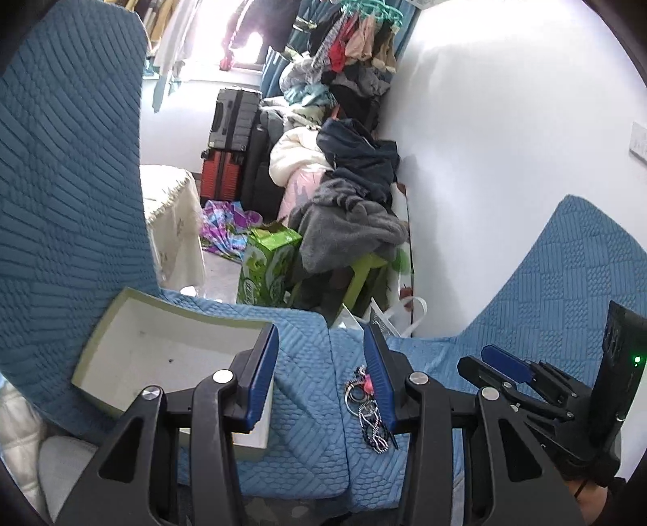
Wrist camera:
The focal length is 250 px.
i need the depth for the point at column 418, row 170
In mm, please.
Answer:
966 millimetres
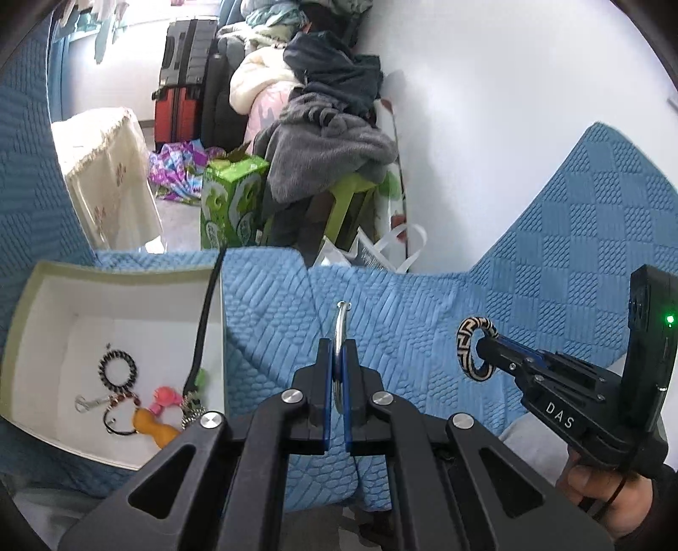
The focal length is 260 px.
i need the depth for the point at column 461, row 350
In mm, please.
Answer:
160 millimetres
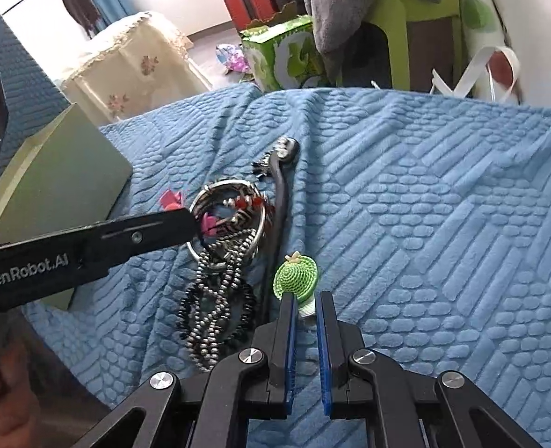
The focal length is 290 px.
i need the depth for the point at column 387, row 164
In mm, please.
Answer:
194 millimetres
